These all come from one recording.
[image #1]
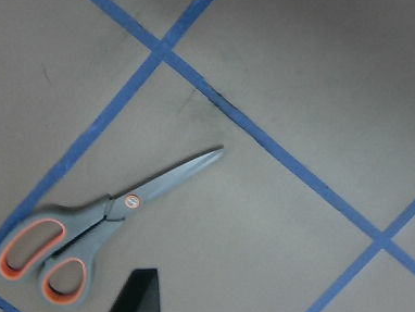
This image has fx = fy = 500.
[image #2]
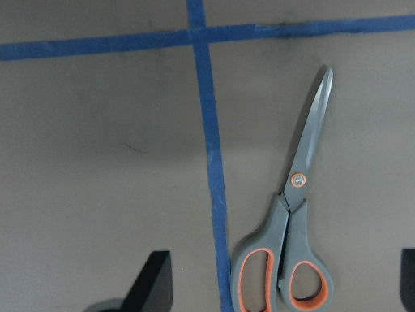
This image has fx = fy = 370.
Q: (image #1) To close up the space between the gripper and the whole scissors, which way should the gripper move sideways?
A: Left
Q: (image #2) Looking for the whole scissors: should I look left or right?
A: Right
